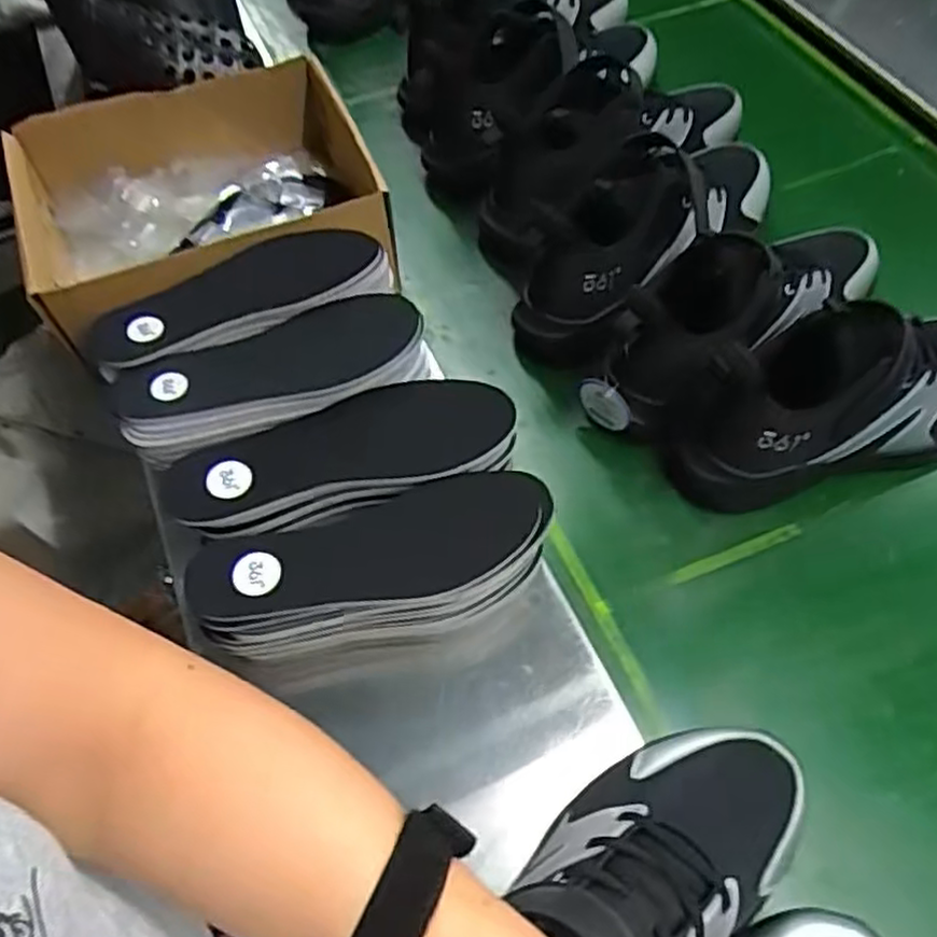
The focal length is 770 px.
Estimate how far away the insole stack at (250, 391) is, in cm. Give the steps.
Opposite edges: (118, 428), (423, 326)
Real size ≈ 21.5 cm
Size in pixels = √((423 - 118)² + (428 - 326)²) = 322 px
Depth = focal length · real size / size in pixels = 770 · 21.5 / 322 = 51.4 cm
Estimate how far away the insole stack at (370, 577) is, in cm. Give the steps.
Opposite edges: (190, 616), (552, 518)
Real size ≈ 24.1 cm
Size in pixels = √((552 - 190)² + (616 - 518)²) = 375 px
Depth = focal length · real size / size in pixels = 770 · 24.1 / 375 = 49.5 cm
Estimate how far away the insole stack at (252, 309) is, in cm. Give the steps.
Opposite edges: (82, 345), (383, 249)
Real size ≈ 22.0 cm
Size in pixels = √((383 - 82)² + (345 - 249)²) = 316 px
Depth = focal length · real size / size in pixels = 770 · 22.0 / 316 = 53.6 cm
